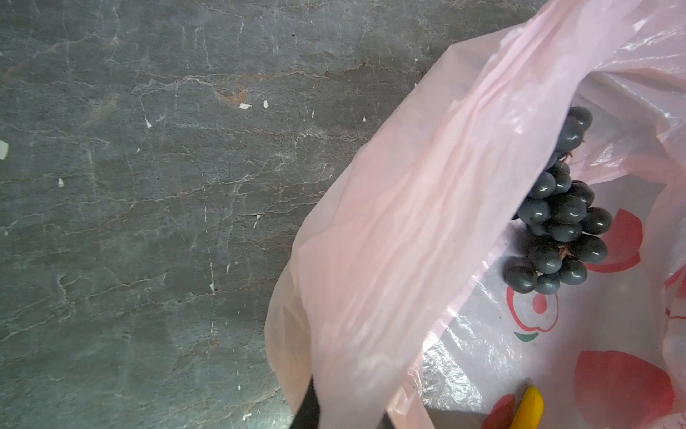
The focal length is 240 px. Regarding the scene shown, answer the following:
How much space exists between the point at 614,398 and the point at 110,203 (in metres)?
0.352

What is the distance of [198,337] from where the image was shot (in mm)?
136

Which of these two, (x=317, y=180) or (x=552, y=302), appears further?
(x=552, y=302)

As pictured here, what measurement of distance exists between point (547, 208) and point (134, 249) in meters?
0.261

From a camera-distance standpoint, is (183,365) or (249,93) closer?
(183,365)

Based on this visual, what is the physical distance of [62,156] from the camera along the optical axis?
0.139 metres

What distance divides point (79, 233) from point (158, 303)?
0.184ft

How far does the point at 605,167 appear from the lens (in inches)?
7.75

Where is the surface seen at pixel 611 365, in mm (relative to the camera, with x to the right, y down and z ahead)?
(202, 113, 181)

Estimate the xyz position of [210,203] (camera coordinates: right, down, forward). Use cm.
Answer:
(-8.3, -0.1, 15.1)

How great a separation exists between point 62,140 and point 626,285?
0.417 metres

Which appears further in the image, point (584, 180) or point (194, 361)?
point (584, 180)

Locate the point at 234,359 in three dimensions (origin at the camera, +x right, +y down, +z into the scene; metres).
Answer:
(-0.062, 0.082, 0.138)

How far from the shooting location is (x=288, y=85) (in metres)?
0.178

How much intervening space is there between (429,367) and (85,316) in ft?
0.661

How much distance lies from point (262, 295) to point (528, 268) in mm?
192

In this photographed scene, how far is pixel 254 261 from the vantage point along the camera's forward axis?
15.0 cm

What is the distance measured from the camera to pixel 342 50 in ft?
0.635

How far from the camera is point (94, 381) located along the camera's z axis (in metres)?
0.123

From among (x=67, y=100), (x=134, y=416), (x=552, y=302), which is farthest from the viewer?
(x=552, y=302)

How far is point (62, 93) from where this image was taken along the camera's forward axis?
145 mm

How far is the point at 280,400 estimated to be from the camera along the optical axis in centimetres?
13.9

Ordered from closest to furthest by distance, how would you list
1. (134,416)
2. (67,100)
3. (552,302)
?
(134,416)
(67,100)
(552,302)
